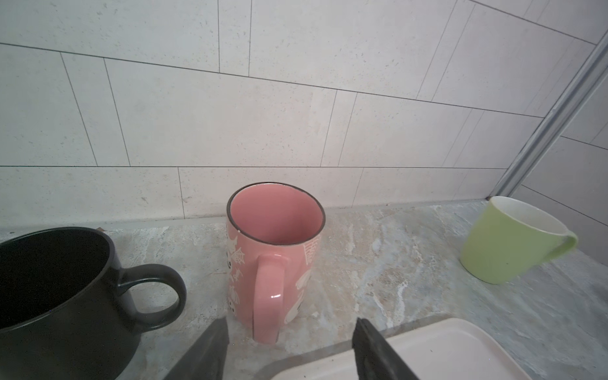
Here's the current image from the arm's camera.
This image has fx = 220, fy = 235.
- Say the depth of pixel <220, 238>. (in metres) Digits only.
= 0.302
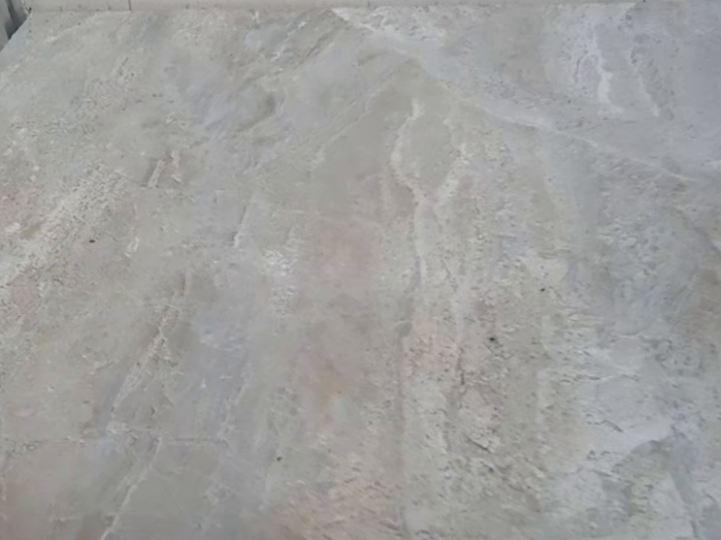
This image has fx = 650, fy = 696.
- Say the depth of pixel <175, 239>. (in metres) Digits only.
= 0.249
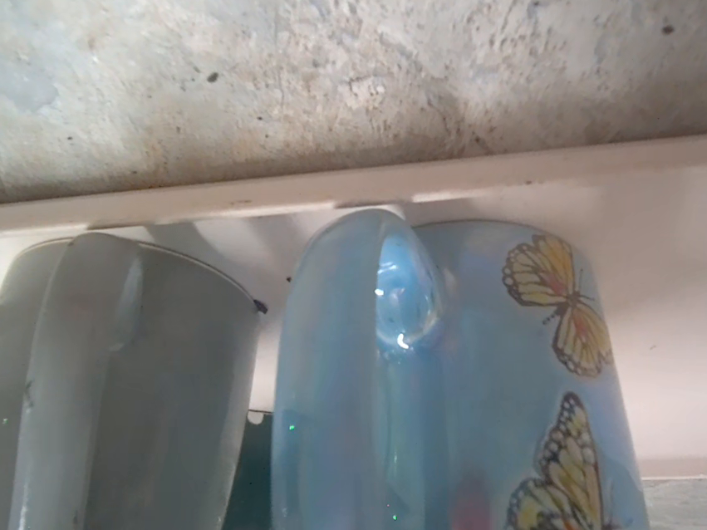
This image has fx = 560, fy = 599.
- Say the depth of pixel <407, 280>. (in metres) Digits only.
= 0.121
